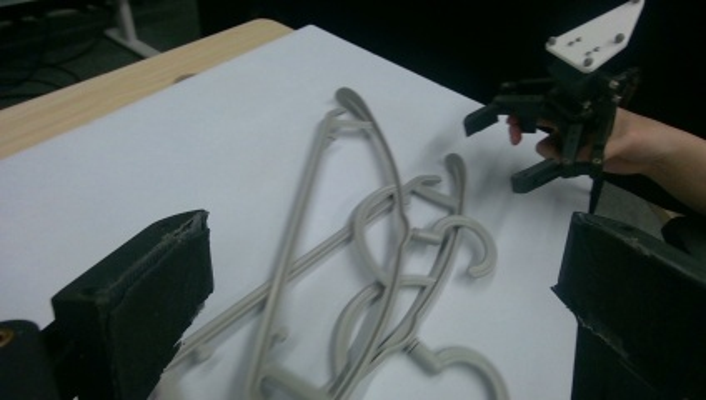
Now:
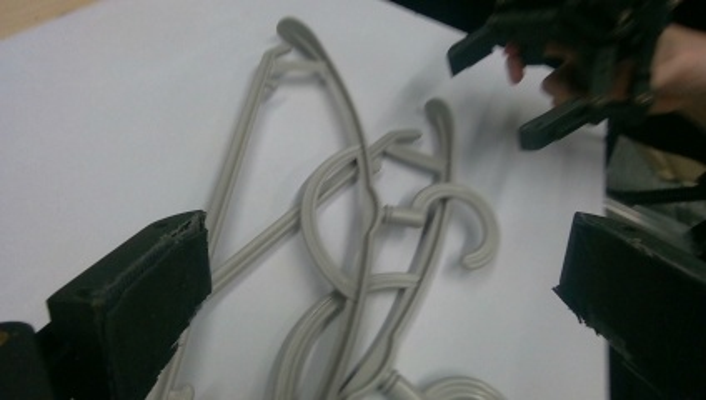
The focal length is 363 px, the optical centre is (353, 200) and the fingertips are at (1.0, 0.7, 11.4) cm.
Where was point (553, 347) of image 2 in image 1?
[536, 337]
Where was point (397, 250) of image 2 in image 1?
[420, 260]
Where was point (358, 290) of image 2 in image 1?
[394, 282]
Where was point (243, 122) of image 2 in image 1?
[312, 163]
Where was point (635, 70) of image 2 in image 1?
[595, 142]
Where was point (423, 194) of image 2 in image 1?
[441, 222]
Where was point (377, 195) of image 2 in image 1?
[407, 220]
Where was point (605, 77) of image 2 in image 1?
[573, 145]
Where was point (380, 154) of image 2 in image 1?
[410, 192]
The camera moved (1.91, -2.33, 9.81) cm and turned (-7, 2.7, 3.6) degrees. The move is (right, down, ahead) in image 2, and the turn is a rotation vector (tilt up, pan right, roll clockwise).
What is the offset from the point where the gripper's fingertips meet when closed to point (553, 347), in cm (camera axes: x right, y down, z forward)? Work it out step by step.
In image 1: (536, 337)
Lens distortion: small
Without the rotation = (536, 337) rotated by (7, -2.7, -3.6) degrees = (515, 276)
Disparity in y = 276 - 347 = -71 px
Pixels from centre = 276 - 200 = 76 px
Depth = (focal length · move down - pixels from centre · move ahead) / disparity = (363 · (-2.33) - 76 · 9.81) / (-71) = (-845.79 - 745.56) / (-71) = -1591.35 / (-71) = 22.4 cm
Right of the camera ≈ 12.5 cm
Down from the camera ≈ 9.2 cm
From the fingertips = (right, down, depth) - fingertips = (12.5, 9.2, 22.4) - (1.0, 0.7, 11.4) = (11.5, 8.5, 11.0) cm
If I closed now, would that point be between the fingertips? no
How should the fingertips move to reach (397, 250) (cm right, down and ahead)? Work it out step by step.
In image 1: (420, 260)
Lens distortion: small
Without the rotation = (420, 260) rotated by (7, -2.7, -3.6) degrees = (404, 211)
Disparity in y = 211 - 250 = -39 px
Pixels from centre = 211 - 200 = 11 px
Depth = (focal length · move down - pixels from centre · move ahead) / disparity = (363 · (-2.33) - 11 · 9.81) / (-39) = (-845.79 - 107.91) / (-39) = -953.7 / (-39) = 24.5 cm
Right of the camera = (x - centre x) · depth / focal length = (397 - 353) · 24.5 / 363 = 3.0 cm
Down from the camera = (y - centre y) · depth / focal length = (250 - 200) · 24.5 / 363 = 3.4 cm
From the fingertips = (right, down, depth) - fingertips = (3.0, 3.4, 24.5) - (1.0, 0.7, 11.4) = (2.0, 2.7, 13.1) cm
If I closed now, would that point be between the fingertips? no
